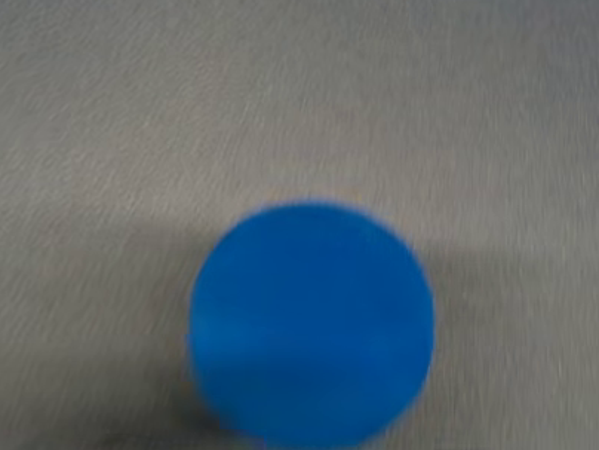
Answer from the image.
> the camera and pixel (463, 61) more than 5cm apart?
yes
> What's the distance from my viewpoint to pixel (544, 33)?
12.7cm
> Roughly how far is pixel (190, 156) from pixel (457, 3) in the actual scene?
7.7cm
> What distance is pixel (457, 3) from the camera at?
12.8cm
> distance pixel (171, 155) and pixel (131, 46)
2.8cm
